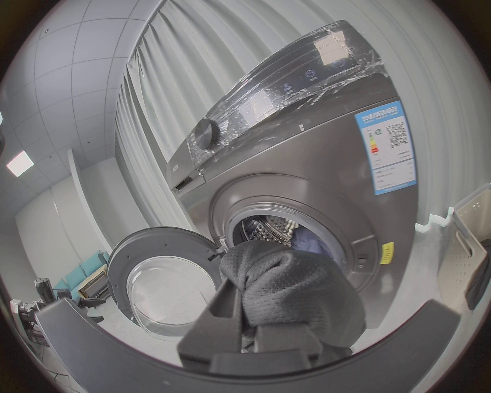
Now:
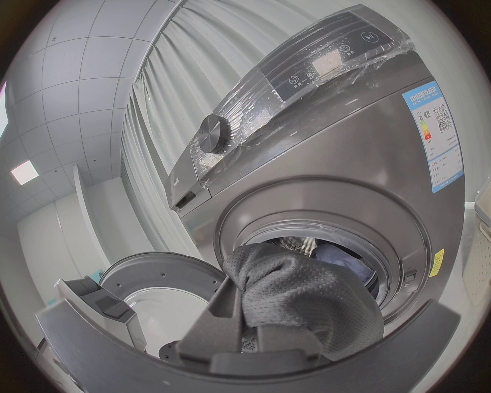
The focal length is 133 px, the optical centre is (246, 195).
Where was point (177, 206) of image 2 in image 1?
[177, 187]
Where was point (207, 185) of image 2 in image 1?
[202, 172]
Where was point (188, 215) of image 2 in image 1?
[186, 195]
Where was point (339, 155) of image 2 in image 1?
[297, 159]
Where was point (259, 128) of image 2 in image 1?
[241, 135]
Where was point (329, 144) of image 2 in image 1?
[290, 150]
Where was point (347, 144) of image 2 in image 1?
[304, 151]
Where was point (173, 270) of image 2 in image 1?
[174, 241]
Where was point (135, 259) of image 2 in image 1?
[142, 234]
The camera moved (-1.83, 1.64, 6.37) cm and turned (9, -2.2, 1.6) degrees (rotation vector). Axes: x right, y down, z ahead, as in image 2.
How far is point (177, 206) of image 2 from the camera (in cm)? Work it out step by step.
Match in image 1: (177, 187)
Lens distortion: too large to triangulate
Estimated depth: about 34.8 cm
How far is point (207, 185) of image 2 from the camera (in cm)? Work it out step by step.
Match in image 1: (202, 172)
Lens distortion: small
Corrected for the turn = (202, 172) rotated by (-9, 2.2, -1.6) degrees = (208, 194)
Shift in y = 194 - 185 = 9 px, too small to triangulate
Estimated depth: about 24.2 cm
